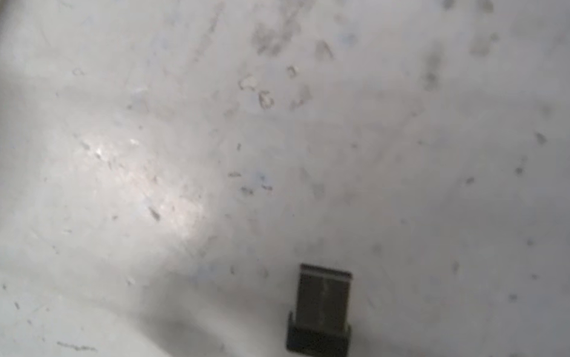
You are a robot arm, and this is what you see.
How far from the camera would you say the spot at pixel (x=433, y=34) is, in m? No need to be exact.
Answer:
0.08 m
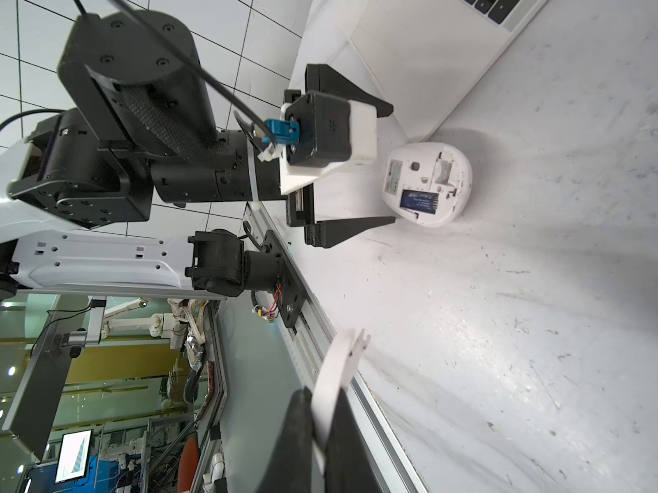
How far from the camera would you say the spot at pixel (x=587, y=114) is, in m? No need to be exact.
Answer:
0.17 m
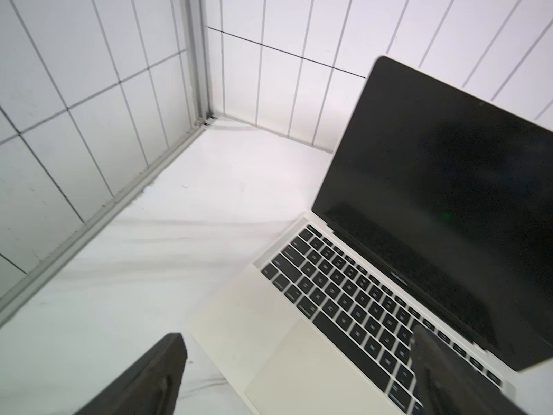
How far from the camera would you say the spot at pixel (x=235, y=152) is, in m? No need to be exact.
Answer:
0.43 m
